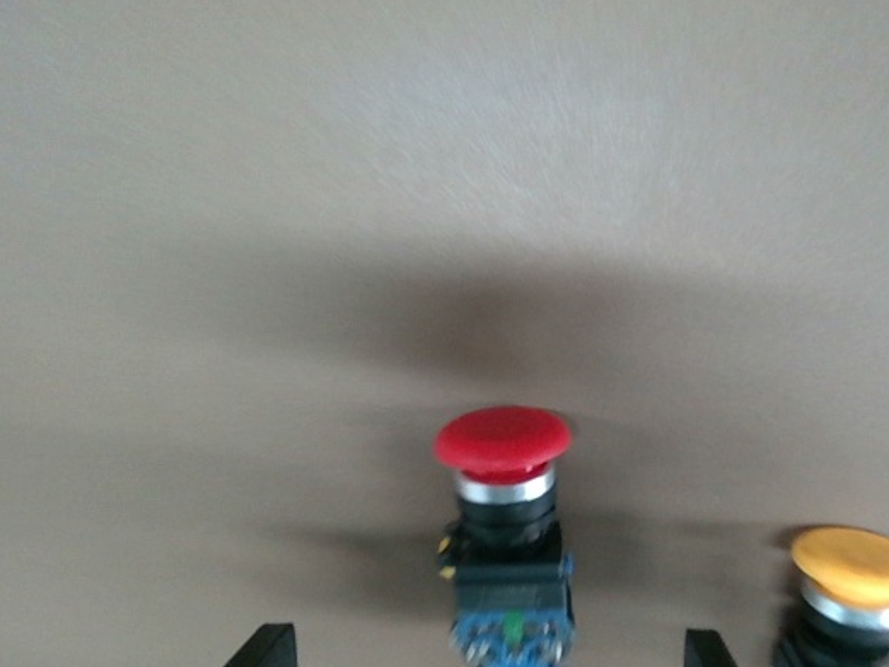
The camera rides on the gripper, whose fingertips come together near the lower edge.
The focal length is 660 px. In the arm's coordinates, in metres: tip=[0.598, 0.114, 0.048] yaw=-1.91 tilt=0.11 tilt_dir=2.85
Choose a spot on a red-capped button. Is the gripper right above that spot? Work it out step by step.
Red-capped button: pixel (507, 444)
Spot straight below the gripper: (501, 586)
Offset right in the image ≈ 0.003 m
Offset up in the image ≈ 0.042 m
Image right, in the arm's axes = (cos(yaw), sin(yaw)) = (cos(-1.91), sin(-1.91)) = (-0.333, -0.943)
Image up, in the arm's axes = (-sin(yaw), cos(yaw)) = (0.943, -0.333)
Move = offset right × image right + offset up × image up = 0.003 × (-0.333, -0.943) + 0.042 × (0.943, -0.333) = (0.039, -0.017) m
New position = tip + move = (0.598, 0.114) + (0.039, -0.017) = (0.637, 0.097) m
Distance to move = √(0.039² + (-0.017)²) = 0.043 m
Lined up (within 0.02 m)? 0.043 ≥ 0.02, so no
